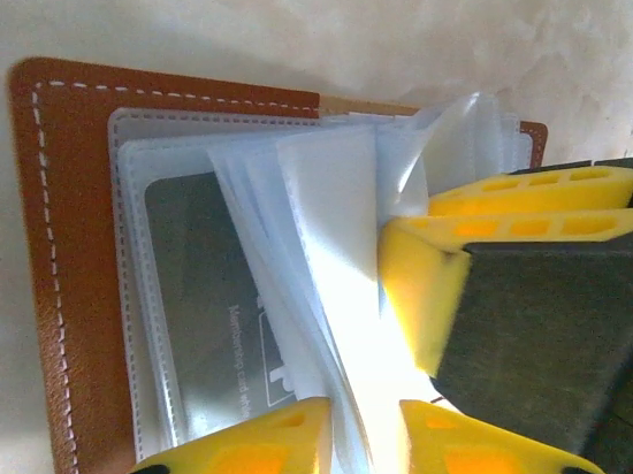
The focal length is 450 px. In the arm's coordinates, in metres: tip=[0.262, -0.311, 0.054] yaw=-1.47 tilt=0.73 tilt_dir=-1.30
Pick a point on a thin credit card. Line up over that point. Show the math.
Thin credit card: pixel (231, 373)
Where the gripper would land: (310, 379)
Gap right in the image ≈ -0.015 m
Gap up in the image ≈ 0.003 m
Image right, in the arm's axes = (cos(yaw), sin(yaw)) = (cos(-1.47), sin(-1.47)) = (0.101, -0.995)
Image up, in the arm's axes = (-sin(yaw), cos(yaw)) = (0.995, 0.101)
Move = gap right * image right + gap up * image up = -0.015 * (0.101, -0.995) + 0.003 * (0.995, 0.101) = (0.001, 0.015) m
Goal = tip + move = (0.262, -0.311) + (0.001, 0.015) = (0.263, -0.296) m
Length of the move = sqrt(0.001^2 + 0.015^2) = 0.015 m
Lined up to begin with (within 0.02 m)? 0.015 < 0.02, so yes
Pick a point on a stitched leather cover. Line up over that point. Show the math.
Stitched leather cover: pixel (65, 101)
Where the gripper would land: (310, 379)
Gap right in the image ≈ -0.036 m
Gap up in the image ≈ 0.063 m
Image right, in the arm's axes = (cos(yaw), sin(yaw)) = (cos(-1.47), sin(-1.47)) = (0.101, -0.995)
Image up, in the arm's axes = (-sin(yaw), cos(yaw)) = (0.995, 0.101)
Move = gap right * image right + gap up * image up = -0.036 * (0.101, -0.995) + 0.063 * (0.995, 0.101) = (0.059, 0.042) m
Goal = tip + move = (0.262, -0.311) + (0.059, 0.042) = (0.321, -0.269) m
Length of the move = sqrt(0.059^2 + 0.042^2) = 0.072 m
Lined up to begin with (within 0.02 m)? 0.072 >= 0.02, so no
